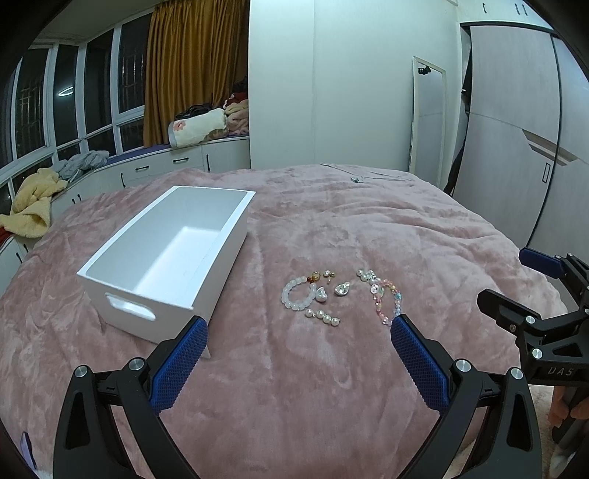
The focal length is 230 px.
sensor-to-surface at (149, 280) distance	13.1 inches
which nearer the surface at (288, 162) vs the surface at (394, 363)	The surface at (394, 363)
the surface at (322, 394) depth	8.9 inches
est. distance the surface at (322, 394) to the surface at (149, 280)	12.9 inches
